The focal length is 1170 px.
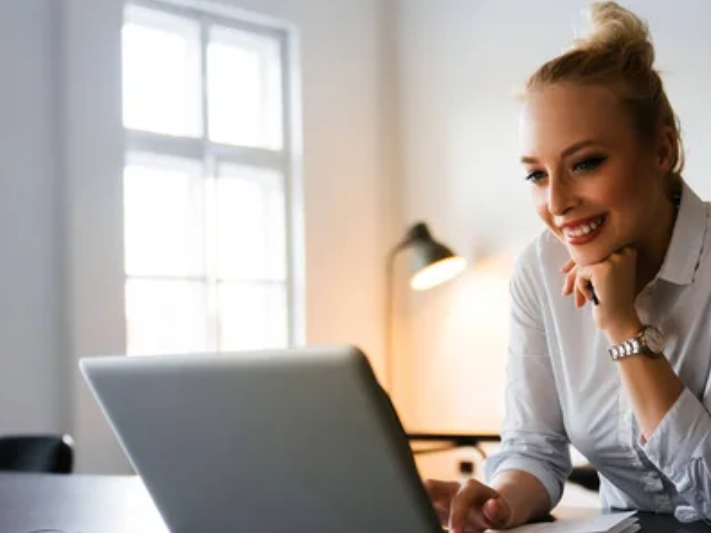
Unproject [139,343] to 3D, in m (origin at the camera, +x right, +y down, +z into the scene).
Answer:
(-0.90, 0.32, 4.97)

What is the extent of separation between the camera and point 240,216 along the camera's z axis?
214 inches

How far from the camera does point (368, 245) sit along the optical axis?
229 inches

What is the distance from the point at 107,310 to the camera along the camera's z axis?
458cm

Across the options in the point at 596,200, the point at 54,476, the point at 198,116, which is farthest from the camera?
the point at 198,116

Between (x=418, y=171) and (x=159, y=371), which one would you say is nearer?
(x=159, y=371)

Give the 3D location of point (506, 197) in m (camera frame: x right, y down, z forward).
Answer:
(0.69, -0.32, 5.37)

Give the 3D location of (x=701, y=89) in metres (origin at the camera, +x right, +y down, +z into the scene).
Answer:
(1.41, -0.72, 4.73)

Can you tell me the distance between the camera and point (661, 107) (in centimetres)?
159

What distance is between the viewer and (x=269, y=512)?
1006 mm

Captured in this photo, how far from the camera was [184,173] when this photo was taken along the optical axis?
5.21 meters

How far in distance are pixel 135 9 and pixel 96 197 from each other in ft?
3.04

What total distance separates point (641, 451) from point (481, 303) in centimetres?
395

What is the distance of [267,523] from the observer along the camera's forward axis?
102 centimetres

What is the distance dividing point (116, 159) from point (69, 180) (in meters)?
0.24

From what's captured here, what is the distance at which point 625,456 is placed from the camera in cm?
156

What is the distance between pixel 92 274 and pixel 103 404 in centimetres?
353

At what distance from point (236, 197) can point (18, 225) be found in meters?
1.27

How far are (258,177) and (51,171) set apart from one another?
4.05 feet

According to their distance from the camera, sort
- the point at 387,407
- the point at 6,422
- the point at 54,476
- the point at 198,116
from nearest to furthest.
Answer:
the point at 387,407 → the point at 54,476 → the point at 6,422 → the point at 198,116

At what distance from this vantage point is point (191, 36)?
17.3 feet

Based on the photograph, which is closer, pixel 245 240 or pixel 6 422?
pixel 6 422

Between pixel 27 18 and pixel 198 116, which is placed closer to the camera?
pixel 27 18
